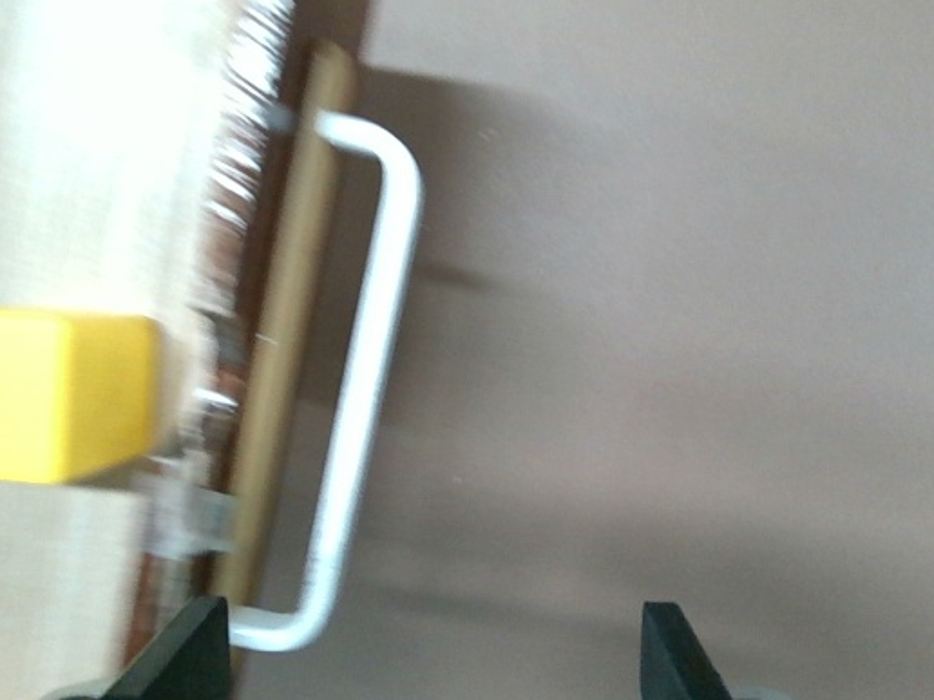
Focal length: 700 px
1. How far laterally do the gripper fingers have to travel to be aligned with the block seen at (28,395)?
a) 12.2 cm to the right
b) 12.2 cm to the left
b)
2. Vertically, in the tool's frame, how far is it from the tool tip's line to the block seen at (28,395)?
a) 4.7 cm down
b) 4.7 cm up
b)
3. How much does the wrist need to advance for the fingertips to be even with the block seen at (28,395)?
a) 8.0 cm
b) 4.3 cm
b)
